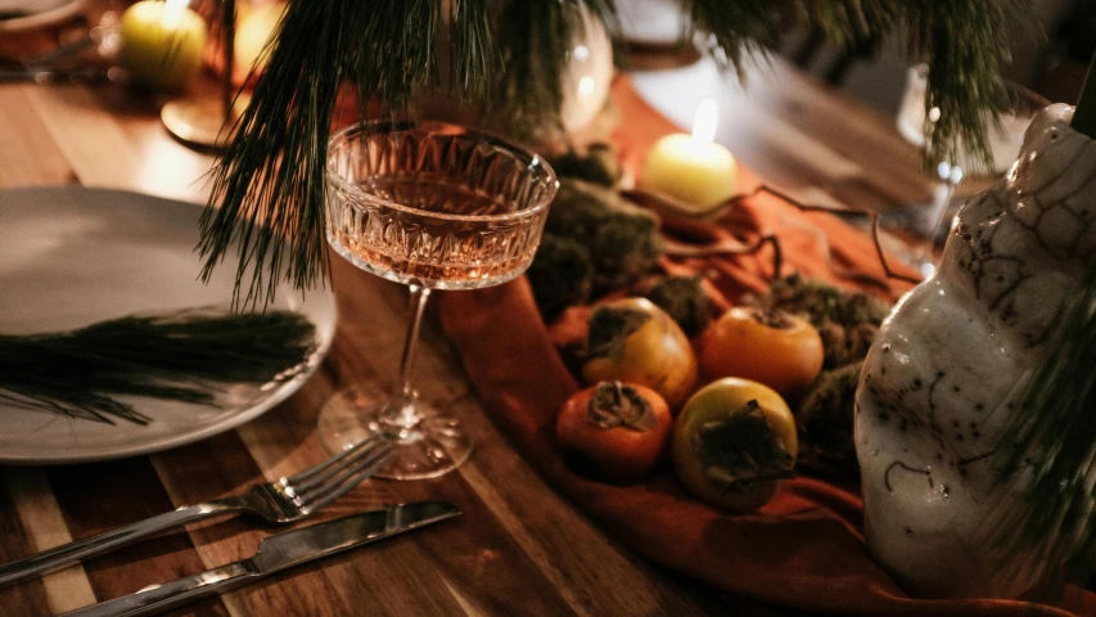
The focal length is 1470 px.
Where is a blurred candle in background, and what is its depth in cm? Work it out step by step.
Position in the image: (693, 165)
Edges: (677, 199), (715, 103)
Size in pixels = sqrt((715 - 677)^2 + (199 - 103)^2) = 103 px
Real size ≈ 5.8 cm
Distance from the camera = focal length * real size / size in pixels = 1470 * 5.8 / 103 = 82.8 cm
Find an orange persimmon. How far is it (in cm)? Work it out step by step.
Position in the image: (762, 348)
Edges: (698, 341), (824, 357)
Size in pixels = sqrt((824 - 698)^2 + (357 - 341)^2) = 127 px
Real size ≈ 5.7 cm
Distance from the camera = focal length * real size / size in pixels = 1470 * 5.7 / 127 = 66.0 cm
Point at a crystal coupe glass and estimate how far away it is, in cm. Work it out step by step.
Position in the image: (425, 248)
Edges: (387, 477), (449, 125)
Size in pixels = sqrt((449 - 387)^2 + (477 - 125)^2) = 357 px
Real size ≈ 15.4 cm
Distance from the camera = focal length * real size / size in pixels = 1470 * 15.4 / 357 = 63.4 cm
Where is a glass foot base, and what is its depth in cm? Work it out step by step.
Position in the image: (405, 442)
Edges: (320, 410), (467, 456)
Size in pixels = sqrt((467 - 320)^2 + (456 - 410)^2) = 154 px
Real size ≈ 6.6 cm
Distance from the camera = focal length * real size / size in pixels = 1470 * 6.6 / 154 = 63.0 cm
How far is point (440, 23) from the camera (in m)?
0.535
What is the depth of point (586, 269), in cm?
71.1
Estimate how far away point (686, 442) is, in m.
0.615
